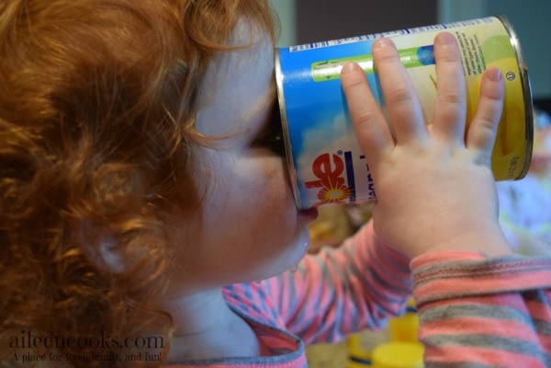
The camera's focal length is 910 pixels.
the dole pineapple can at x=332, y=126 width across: 74 mm
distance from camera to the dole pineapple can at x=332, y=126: 410 mm
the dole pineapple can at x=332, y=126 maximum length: 113 mm
